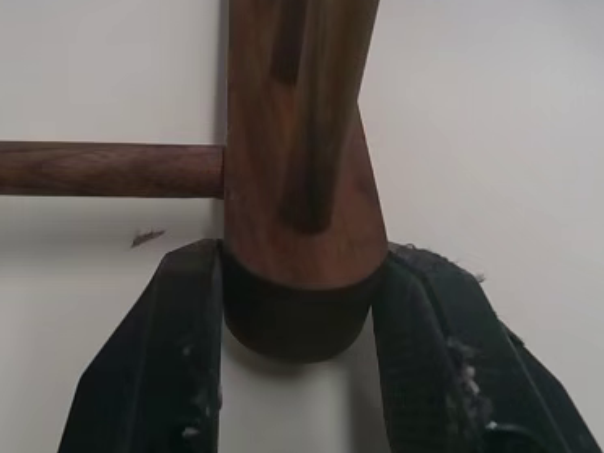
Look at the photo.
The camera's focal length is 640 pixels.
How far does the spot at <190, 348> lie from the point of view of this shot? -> 2.8 inches.
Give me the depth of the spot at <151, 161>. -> 4.2 inches.
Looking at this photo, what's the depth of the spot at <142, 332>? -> 2.9 inches.
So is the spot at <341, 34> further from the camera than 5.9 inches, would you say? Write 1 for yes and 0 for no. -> 0
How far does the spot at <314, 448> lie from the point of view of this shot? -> 3.8 inches.
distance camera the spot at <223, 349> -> 4.1 inches.
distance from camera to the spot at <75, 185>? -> 4.2 inches.
